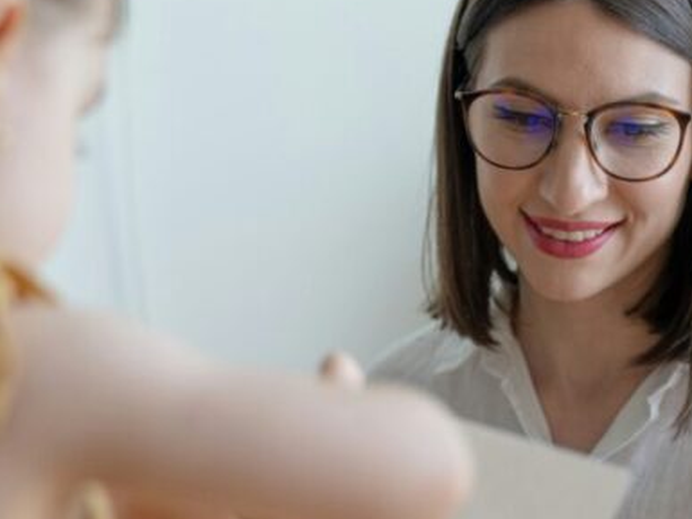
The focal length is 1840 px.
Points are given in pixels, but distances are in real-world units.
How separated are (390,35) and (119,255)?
553mm

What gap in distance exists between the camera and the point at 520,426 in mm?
1564

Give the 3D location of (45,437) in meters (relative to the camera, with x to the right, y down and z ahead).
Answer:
(-0.11, 0.07, 0.68)

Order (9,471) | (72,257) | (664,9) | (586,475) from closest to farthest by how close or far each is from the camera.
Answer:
(9,471) < (586,475) < (664,9) < (72,257)

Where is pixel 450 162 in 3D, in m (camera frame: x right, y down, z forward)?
(0.09, -0.08, 1.60)

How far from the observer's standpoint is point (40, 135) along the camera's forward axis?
2.37ft

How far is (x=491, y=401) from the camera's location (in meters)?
1.60

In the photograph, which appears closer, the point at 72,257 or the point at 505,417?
the point at 505,417

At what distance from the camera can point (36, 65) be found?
0.72 metres

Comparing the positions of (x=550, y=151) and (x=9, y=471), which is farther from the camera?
(x=550, y=151)

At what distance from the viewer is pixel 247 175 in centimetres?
277

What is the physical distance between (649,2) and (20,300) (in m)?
0.81

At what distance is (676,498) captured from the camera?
1475 millimetres

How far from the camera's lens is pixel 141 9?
270 cm

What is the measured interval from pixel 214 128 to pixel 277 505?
6.83 feet

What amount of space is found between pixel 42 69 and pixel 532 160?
2.54ft

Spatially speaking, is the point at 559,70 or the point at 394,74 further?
the point at 394,74

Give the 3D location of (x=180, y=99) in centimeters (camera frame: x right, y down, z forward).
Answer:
(-25, -24, 272)

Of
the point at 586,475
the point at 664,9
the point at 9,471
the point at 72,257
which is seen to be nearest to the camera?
the point at 9,471

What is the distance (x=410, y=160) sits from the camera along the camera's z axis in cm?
287

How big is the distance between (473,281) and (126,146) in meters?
1.17

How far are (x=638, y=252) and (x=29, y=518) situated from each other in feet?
2.78

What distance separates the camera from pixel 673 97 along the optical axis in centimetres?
143
